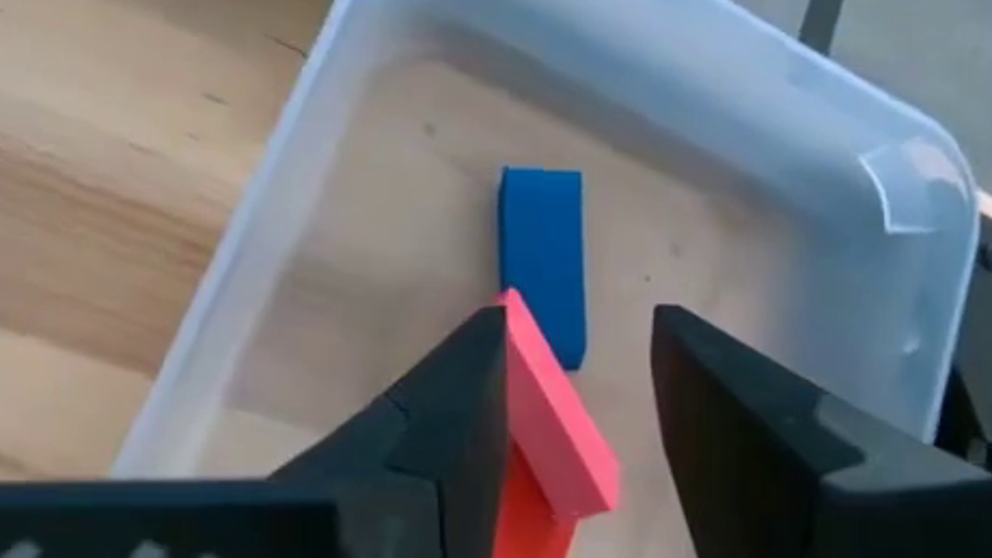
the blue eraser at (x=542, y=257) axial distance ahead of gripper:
2 inches
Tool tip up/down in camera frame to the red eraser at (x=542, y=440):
down
